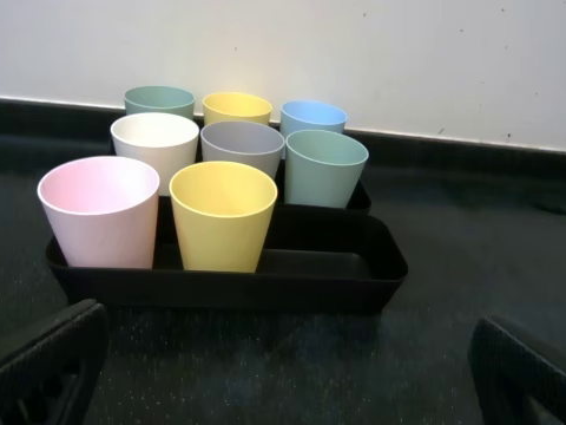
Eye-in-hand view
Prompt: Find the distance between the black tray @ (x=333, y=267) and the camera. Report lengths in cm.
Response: 35.8

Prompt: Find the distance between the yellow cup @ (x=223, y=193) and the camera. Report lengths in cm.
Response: 32.0

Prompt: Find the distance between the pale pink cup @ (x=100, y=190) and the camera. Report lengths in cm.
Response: 29.1

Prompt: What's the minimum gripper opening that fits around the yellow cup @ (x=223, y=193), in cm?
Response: 6.6

